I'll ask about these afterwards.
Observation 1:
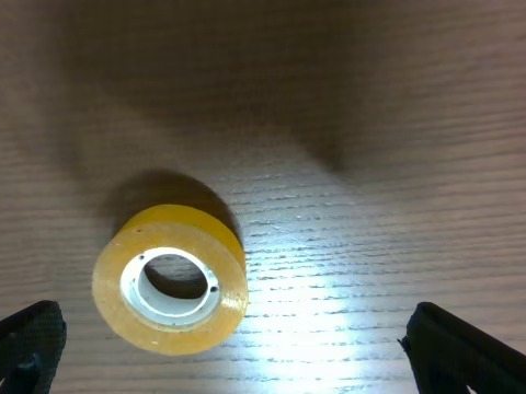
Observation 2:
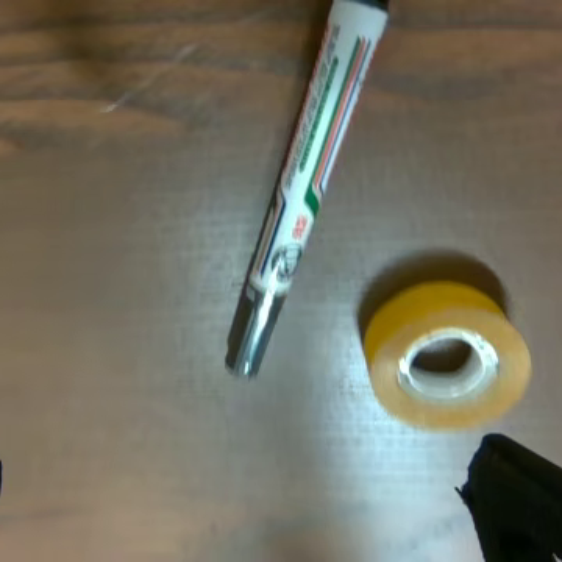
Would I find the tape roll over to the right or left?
right

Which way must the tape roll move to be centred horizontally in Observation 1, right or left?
right

